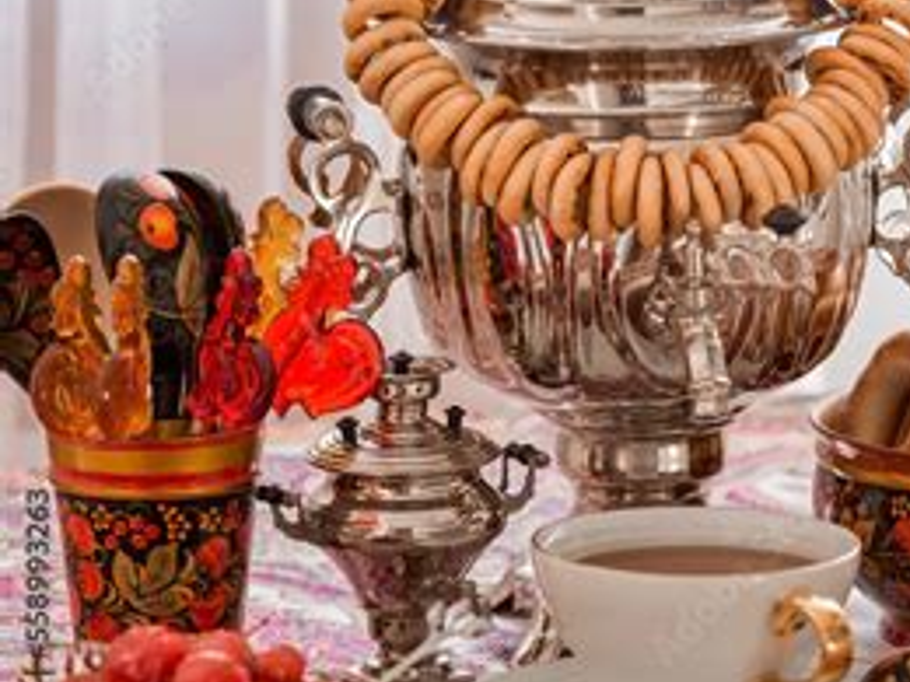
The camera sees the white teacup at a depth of 1.48 meters.
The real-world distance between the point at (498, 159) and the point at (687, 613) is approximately 0.19 meters.
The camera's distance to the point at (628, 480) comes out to 1.68 meters.
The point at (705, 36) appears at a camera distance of 1.61 meters.
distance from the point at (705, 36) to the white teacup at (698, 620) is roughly 0.23 meters
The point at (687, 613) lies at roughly 1.48 meters from the camera.
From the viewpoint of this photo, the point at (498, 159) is 1.59 meters away.
